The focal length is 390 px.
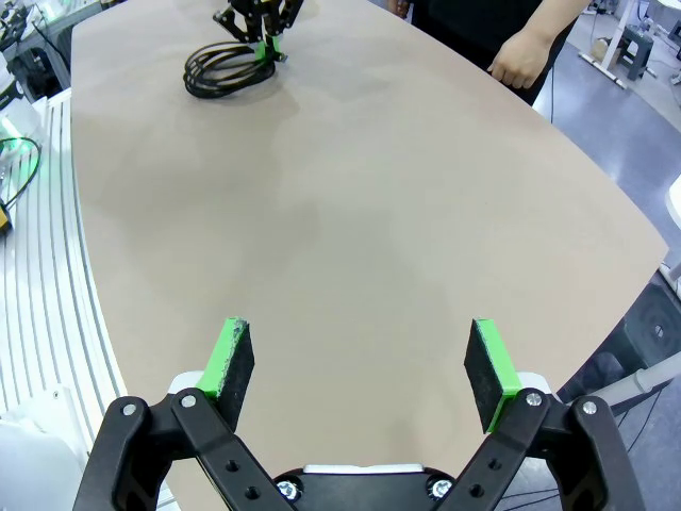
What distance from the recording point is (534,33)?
51.0cm

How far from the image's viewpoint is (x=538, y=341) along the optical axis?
0.309m

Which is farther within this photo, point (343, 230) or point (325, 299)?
point (343, 230)

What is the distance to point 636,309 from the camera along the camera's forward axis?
0.831 metres

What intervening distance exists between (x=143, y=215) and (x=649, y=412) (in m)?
1.694

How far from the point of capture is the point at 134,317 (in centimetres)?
31.5

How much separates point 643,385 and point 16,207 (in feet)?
4.733

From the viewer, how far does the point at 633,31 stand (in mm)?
2068

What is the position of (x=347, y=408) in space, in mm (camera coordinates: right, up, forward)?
(5, -111, 282)

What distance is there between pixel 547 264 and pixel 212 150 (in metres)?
0.390

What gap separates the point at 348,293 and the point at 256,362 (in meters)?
0.098

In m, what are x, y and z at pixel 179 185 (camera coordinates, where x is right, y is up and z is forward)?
(-0.179, 0.087, 0.392)

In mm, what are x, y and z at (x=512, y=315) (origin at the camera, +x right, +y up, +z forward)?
(155, -46, 321)

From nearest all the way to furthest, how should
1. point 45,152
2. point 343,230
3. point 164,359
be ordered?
point 164,359 < point 343,230 < point 45,152

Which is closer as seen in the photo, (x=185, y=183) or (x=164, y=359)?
(x=164, y=359)

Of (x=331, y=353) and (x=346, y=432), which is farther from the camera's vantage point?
(x=331, y=353)

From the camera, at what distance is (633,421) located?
105.4 cm

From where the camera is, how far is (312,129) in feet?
1.432

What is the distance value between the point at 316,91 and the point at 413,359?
1.206 ft

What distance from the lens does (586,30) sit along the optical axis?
8.767 feet

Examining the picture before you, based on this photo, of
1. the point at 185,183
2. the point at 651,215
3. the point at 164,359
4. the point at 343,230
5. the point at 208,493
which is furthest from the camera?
the point at 651,215

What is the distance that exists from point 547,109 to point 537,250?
204.4 centimetres

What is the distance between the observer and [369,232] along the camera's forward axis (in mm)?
363
